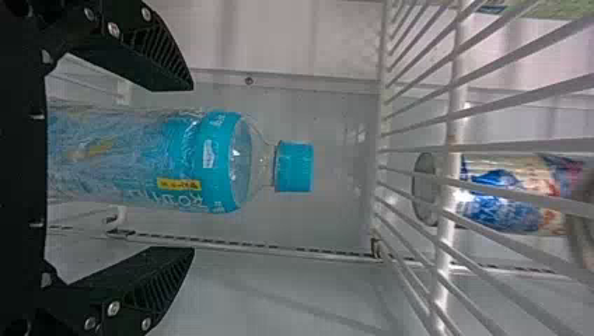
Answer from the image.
**At what distance from the camera does the spot at (x=285, y=144) appear? Answer in cm. Just the number.**
19.0

**Of the spot at (x=97, y=304) and the spot at (x=248, y=133), which sits deeper in the scene?**
spot at (x=248, y=133)

**hey which is further back, the spot at (x=101, y=23) or the spot at (x=24, y=121)**
spot at (x=101, y=23)

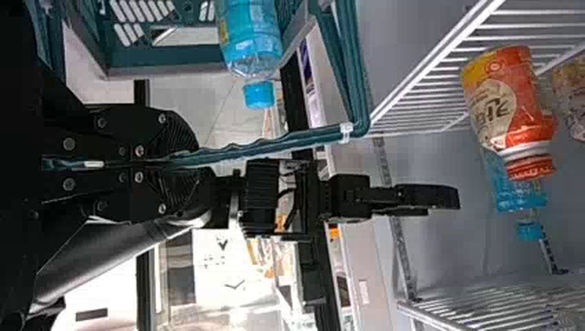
**At what distance from the camera does the spot at (x=120, y=126) appear? Answer in cm. Just the number.**
14.0

**Of the spot at (x=261, y=222) and the spot at (x=119, y=186), which sits deeper in the scene?**
spot at (x=261, y=222)

**hey which is further back, the spot at (x=137, y=53) or the spot at (x=137, y=162)**
spot at (x=137, y=53)

